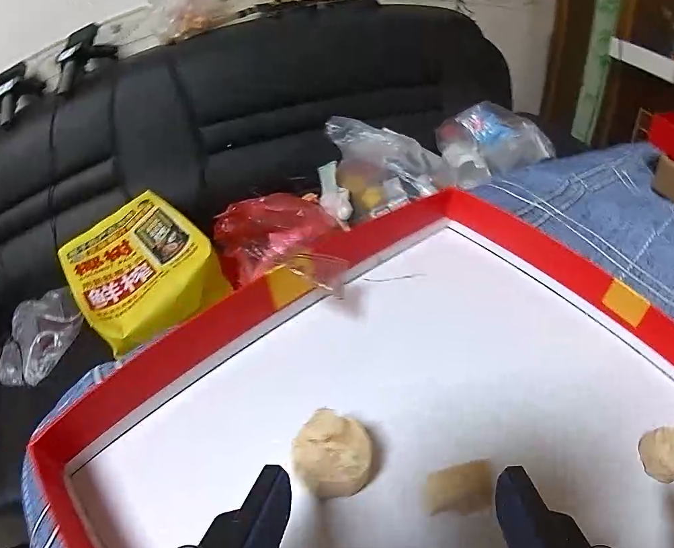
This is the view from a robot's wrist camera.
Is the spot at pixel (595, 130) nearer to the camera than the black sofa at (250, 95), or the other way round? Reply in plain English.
Weighing the black sofa at (250, 95) against the spot at pixel (595, 130) for camera distance, the nearer is the black sofa at (250, 95).
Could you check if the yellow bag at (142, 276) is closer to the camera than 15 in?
no
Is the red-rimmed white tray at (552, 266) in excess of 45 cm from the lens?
no
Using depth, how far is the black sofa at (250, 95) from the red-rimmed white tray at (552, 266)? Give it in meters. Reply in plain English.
The segment joining the black sofa at (250, 95) and the red-rimmed white tray at (552, 266) has a length of 0.873 m.
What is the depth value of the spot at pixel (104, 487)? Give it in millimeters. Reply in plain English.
The range from the camera to the spot at pixel (104, 487) is 132 mm.
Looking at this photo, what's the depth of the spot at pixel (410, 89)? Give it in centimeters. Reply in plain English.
From the viewpoint of this photo, the spot at pixel (410, 89) is 102.2 cm away.
